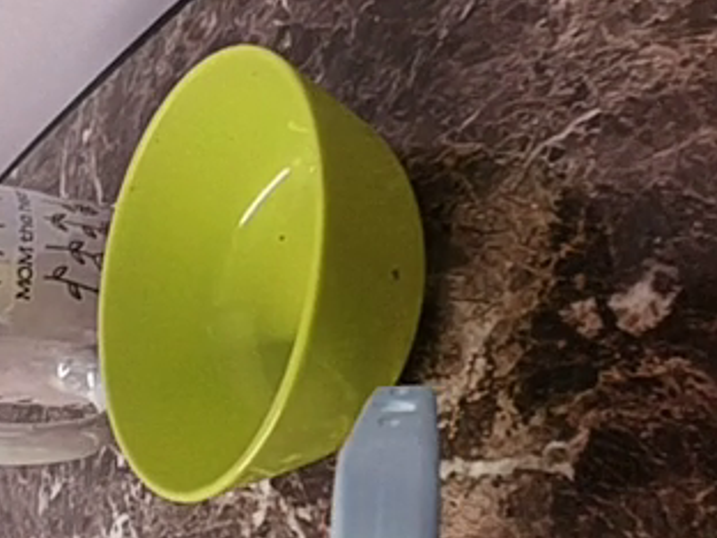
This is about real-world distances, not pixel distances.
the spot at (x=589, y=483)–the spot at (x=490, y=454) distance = 2.8 centimetres
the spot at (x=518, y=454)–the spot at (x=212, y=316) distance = 10.9 centimetres
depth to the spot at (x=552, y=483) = 16.0 centimetres
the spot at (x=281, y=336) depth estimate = 22.5 centimetres
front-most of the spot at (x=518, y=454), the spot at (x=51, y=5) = the spot at (x=518, y=454)
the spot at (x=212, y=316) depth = 23.7 centimetres
